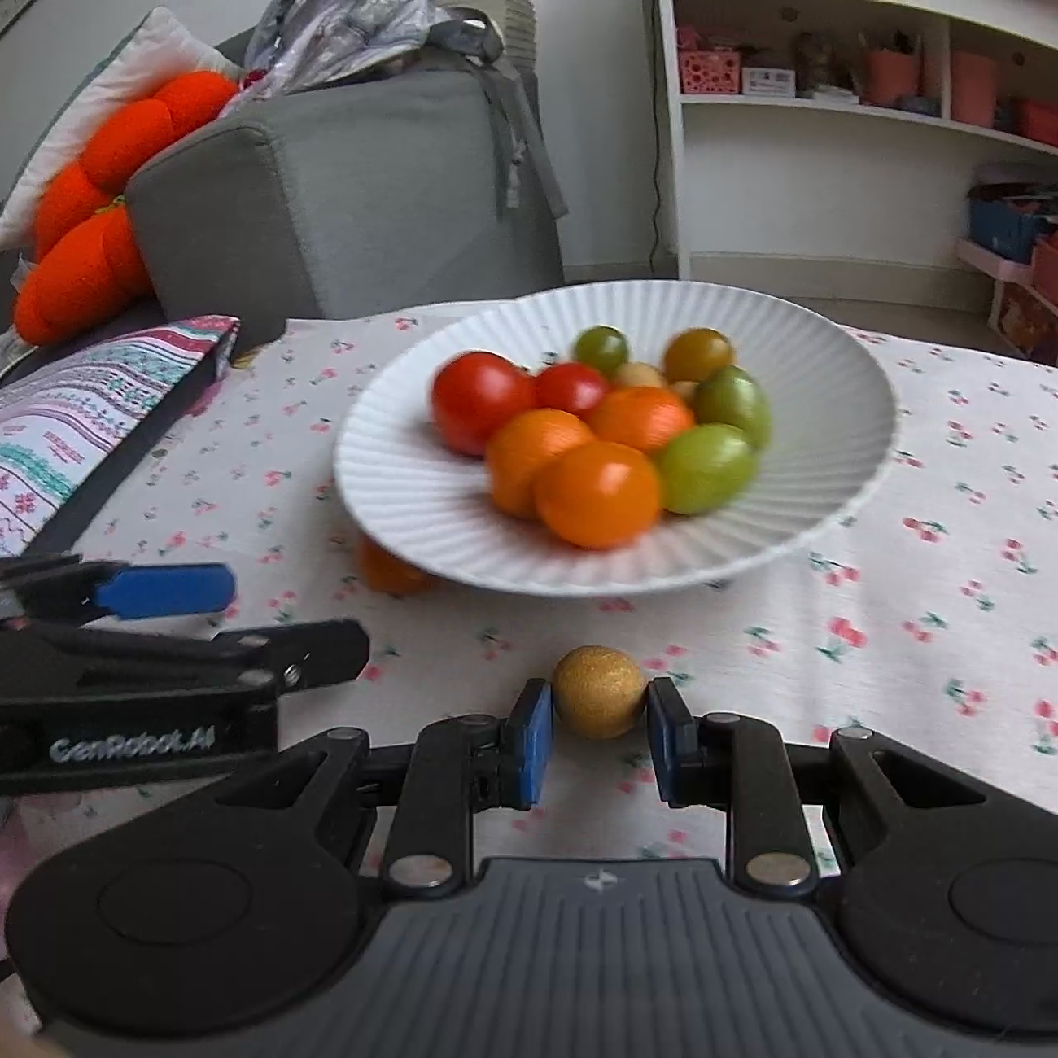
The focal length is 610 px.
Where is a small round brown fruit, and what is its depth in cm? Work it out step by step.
Position in the image: (600, 690)
Opposite edges: (587, 739), (605, 647)
Size in the image = √((605 - 587)² + (739 - 647)²) = 94 px
Actual size ≈ 2.3 cm
Depth = focal length · actual size / size in the image = 610 · 2.3 / 94 = 14.9 cm
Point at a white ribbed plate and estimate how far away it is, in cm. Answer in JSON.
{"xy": [408, 489], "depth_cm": 20.6}
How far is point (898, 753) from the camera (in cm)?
8.0
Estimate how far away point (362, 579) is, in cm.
22.4
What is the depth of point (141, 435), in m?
0.326
